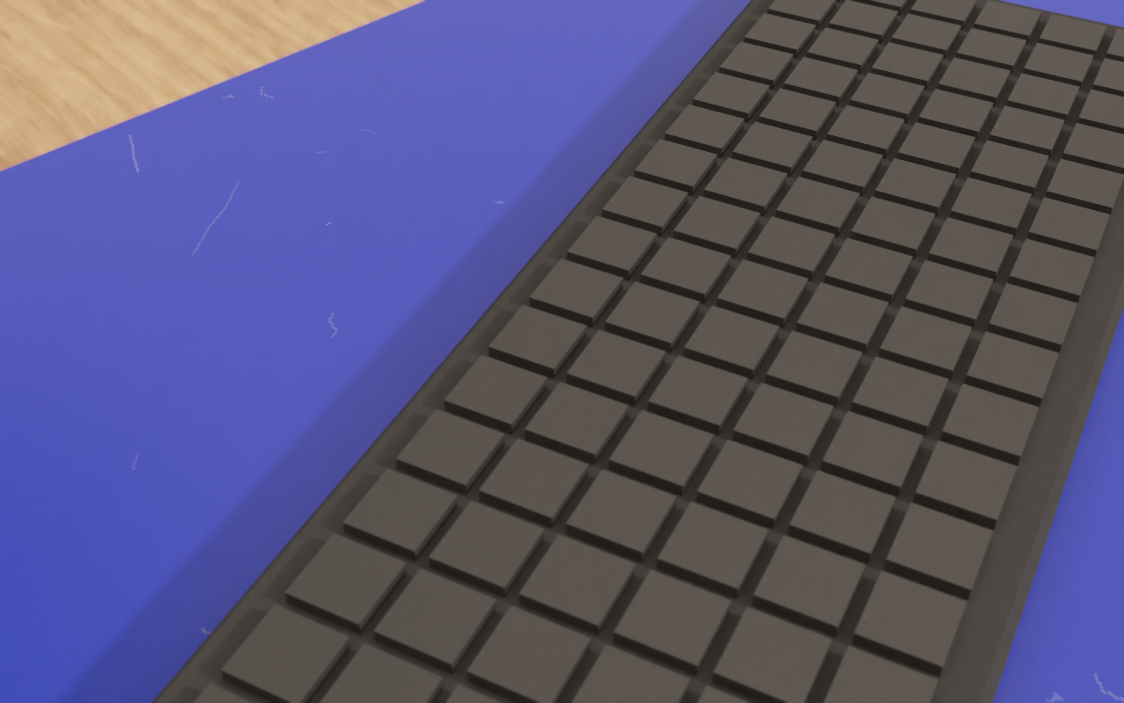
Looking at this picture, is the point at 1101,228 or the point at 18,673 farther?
the point at 1101,228

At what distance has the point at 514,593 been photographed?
263 millimetres

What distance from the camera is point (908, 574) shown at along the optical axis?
26.5cm

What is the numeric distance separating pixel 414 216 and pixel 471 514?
12.3cm

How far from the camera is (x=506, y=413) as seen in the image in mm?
294

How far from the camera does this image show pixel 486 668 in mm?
247

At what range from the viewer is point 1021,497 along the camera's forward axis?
0.922 ft

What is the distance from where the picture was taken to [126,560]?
28.7 cm

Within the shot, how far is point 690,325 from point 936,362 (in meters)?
0.054

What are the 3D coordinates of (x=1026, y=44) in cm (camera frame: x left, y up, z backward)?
(-13.5, 8.9, -41.5)

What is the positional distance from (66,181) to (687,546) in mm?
214

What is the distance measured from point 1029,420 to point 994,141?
0.354ft

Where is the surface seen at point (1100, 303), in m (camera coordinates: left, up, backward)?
(-0.123, 0.011, -0.326)

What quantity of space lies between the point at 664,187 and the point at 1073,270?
9.9 cm

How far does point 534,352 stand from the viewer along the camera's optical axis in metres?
0.308

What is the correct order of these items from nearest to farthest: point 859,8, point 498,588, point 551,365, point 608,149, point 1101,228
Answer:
point 498,588 → point 551,365 → point 1101,228 → point 608,149 → point 859,8

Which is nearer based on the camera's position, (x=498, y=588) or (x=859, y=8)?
(x=498, y=588)

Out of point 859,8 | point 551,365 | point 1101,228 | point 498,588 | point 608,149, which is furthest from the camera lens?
point 859,8

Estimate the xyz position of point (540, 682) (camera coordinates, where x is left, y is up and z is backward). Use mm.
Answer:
(4, -57, -245)

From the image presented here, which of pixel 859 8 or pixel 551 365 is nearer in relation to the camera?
pixel 551 365

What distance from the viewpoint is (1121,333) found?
34.0 cm

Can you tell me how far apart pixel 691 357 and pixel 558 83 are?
0.143m

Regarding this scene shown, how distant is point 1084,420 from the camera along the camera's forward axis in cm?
30.0
